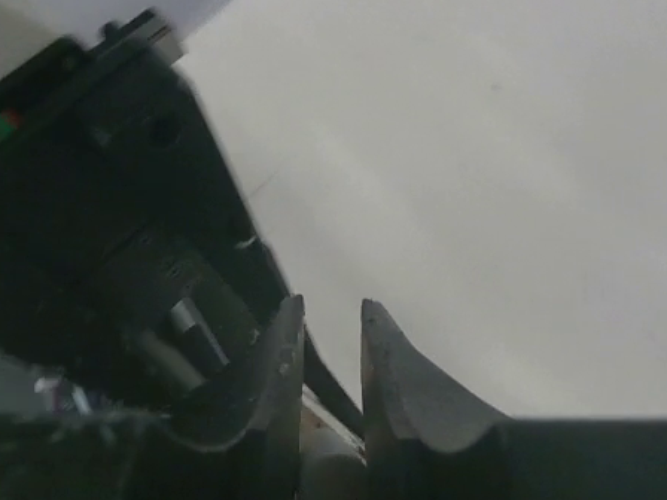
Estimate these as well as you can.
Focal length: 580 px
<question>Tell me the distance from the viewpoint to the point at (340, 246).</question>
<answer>0.459 metres</answer>
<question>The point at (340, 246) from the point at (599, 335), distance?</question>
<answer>0.197 metres</answer>
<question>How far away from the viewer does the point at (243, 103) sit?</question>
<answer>0.548 metres</answer>
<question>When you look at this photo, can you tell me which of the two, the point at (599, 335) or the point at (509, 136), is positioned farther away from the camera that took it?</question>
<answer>The point at (509, 136)</answer>
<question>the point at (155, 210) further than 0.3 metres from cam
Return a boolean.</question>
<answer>False</answer>
